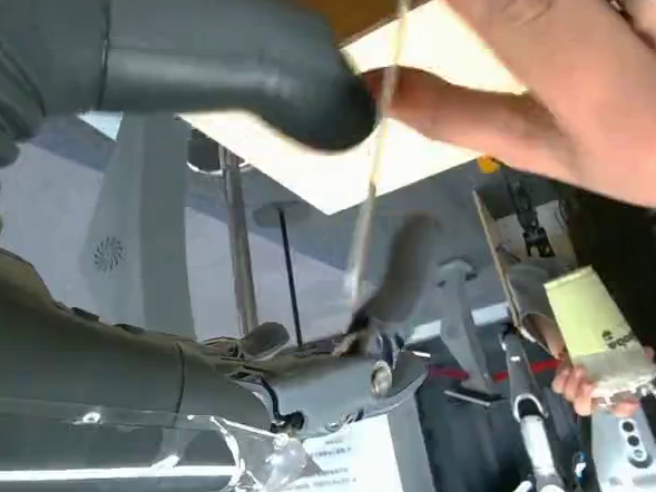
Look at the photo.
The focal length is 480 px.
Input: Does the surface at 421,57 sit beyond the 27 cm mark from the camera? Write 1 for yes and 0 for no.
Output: 1
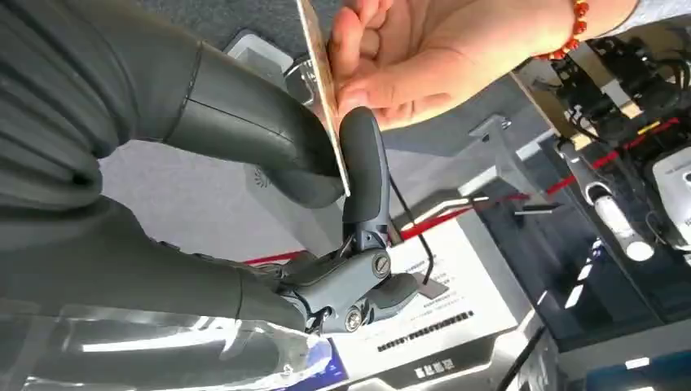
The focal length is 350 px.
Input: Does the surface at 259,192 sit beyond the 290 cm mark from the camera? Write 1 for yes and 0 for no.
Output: 0
